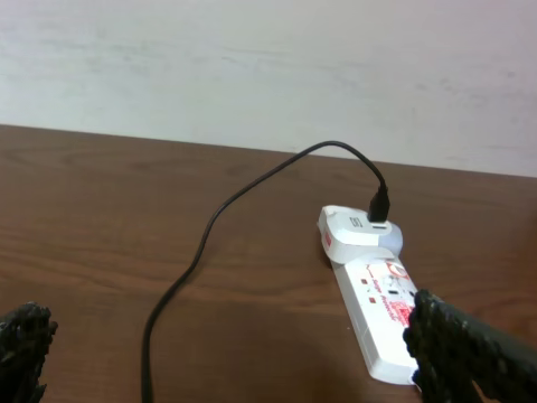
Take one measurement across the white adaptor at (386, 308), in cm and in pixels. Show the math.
Real span ≈ 15.1 cm
Edge pixels: (350, 208), (411, 375)
Span in the image = sqrt((411 - 350)^2 + (375 - 208)^2) = 178 px
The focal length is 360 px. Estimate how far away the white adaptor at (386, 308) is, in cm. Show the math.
Depth = focal length * real span / span in the image = 360 * 15.1 / 178 = 30.5 cm
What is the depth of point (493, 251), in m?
0.417
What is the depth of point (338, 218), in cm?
34.7
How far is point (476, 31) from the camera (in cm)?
51.5
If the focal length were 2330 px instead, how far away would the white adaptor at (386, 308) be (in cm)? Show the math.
Depth = focal length * real span / span in the image = 2330 * 15.1 / 178 = 197.7 cm
